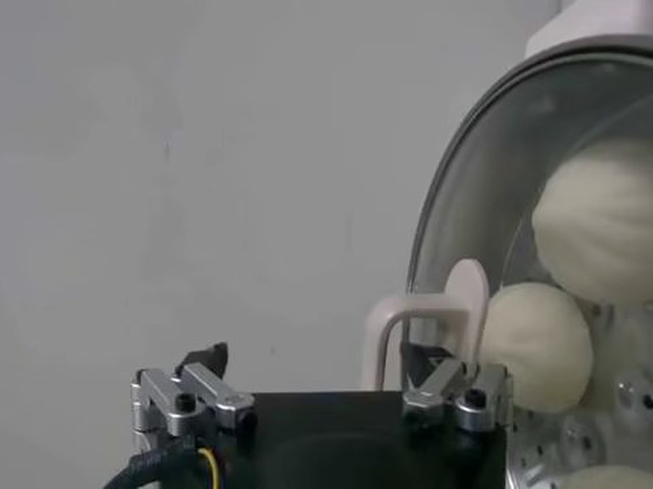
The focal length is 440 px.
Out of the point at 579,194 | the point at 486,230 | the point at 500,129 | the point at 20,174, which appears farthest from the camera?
the point at 20,174

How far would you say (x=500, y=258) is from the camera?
0.321 meters

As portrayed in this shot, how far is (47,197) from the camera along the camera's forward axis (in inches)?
18.62

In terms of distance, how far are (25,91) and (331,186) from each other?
0.360 meters

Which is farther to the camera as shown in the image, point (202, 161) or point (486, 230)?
point (202, 161)

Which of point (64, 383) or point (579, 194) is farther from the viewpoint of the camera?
point (64, 383)

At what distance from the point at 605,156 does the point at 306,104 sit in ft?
1.162

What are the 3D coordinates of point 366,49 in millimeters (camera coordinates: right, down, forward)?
(45, -222, 503)

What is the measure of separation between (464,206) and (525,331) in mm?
89

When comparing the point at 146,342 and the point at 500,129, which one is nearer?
the point at 500,129

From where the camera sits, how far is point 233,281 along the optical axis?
507 mm

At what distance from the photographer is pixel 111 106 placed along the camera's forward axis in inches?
18.69

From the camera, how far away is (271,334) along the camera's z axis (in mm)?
516

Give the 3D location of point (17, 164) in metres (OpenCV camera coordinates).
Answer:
(-0.349, -0.091, 0.466)

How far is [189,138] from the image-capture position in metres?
0.490

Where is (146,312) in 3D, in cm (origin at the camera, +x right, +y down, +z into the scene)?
(-21.1, 8.0, 49.6)

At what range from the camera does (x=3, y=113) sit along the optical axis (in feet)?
1.508

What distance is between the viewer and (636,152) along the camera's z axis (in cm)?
20.2

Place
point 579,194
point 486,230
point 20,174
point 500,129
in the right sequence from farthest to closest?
point 20,174, point 486,230, point 500,129, point 579,194

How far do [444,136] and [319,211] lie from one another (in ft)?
0.557

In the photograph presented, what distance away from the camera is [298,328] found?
52.0cm

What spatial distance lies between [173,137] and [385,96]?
9.74 inches

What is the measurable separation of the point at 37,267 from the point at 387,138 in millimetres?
431
